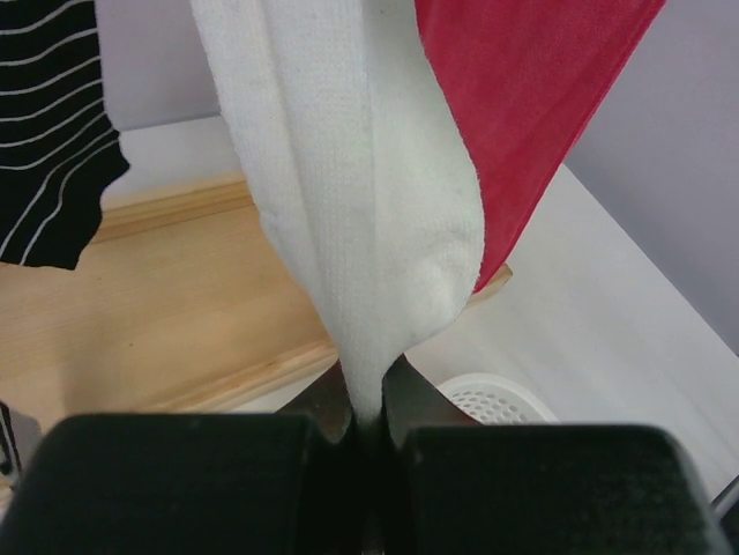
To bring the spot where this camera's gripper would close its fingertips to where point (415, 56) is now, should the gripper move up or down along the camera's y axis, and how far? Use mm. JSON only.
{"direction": "up", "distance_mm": 63}

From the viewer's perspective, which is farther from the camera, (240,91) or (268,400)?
(268,400)

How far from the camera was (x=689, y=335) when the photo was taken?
0.61 metres

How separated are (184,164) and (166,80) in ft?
0.36

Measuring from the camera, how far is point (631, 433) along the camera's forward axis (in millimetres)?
35

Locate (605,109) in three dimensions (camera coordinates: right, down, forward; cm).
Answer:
(36.6, -27.1, 71.5)

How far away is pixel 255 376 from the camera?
39.1 centimetres

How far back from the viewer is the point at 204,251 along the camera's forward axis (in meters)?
0.49

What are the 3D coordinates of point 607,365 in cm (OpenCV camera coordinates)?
(28.3, 10.5, 54.9)

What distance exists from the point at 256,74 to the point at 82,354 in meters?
0.43

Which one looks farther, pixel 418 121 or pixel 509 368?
pixel 509 368

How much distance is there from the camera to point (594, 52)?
12.05 inches

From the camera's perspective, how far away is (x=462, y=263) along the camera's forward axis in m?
0.10

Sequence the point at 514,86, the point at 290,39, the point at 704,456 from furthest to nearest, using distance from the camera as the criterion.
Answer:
the point at 704,456 → the point at 514,86 → the point at 290,39

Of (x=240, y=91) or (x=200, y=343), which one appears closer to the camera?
(x=240, y=91)

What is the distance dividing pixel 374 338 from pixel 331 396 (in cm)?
1.5

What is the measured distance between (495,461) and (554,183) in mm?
751

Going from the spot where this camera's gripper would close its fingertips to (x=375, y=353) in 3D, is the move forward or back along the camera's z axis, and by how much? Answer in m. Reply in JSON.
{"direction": "back", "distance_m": 0.058}

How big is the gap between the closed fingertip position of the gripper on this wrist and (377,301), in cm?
6.3

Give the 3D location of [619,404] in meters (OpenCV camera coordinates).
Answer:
(0.284, 0.145, 0.524)

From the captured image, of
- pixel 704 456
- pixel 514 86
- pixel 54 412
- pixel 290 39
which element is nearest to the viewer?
pixel 290 39

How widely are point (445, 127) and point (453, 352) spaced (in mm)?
433

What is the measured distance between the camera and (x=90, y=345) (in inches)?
16.37

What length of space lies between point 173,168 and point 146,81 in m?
0.11

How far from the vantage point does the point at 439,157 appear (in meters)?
0.10

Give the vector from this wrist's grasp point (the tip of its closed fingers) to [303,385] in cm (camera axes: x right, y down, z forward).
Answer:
(-7.1, 8.6, 29.9)

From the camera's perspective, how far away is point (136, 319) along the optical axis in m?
0.44
